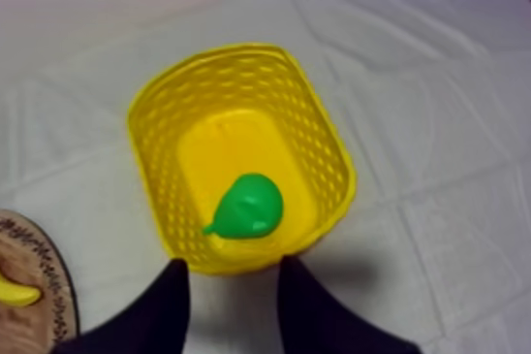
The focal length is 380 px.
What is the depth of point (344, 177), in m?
0.321
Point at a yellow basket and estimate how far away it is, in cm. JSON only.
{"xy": [155, 98], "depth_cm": 37.0}
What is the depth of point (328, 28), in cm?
48.3
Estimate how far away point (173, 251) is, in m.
0.304
